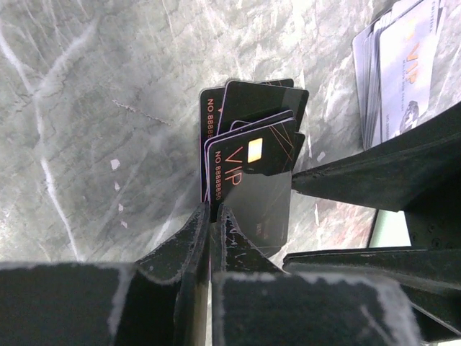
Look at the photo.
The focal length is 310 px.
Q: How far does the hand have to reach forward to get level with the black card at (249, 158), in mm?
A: 19 millimeters
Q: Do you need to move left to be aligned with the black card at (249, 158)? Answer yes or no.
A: no
